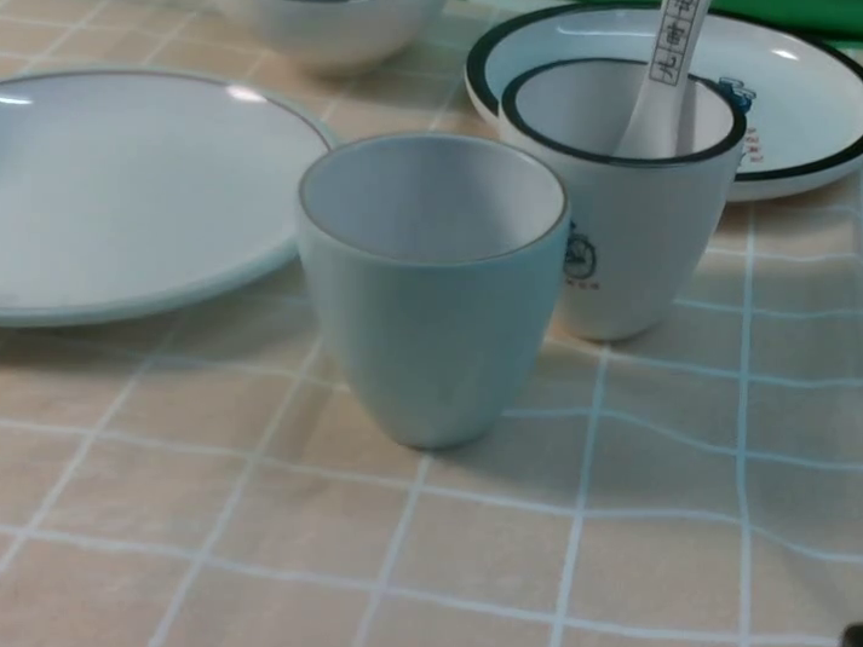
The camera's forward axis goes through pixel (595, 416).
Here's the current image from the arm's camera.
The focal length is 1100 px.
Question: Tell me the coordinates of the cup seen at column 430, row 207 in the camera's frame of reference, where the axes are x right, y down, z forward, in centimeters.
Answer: (-5.0, -6.3, 33.1)

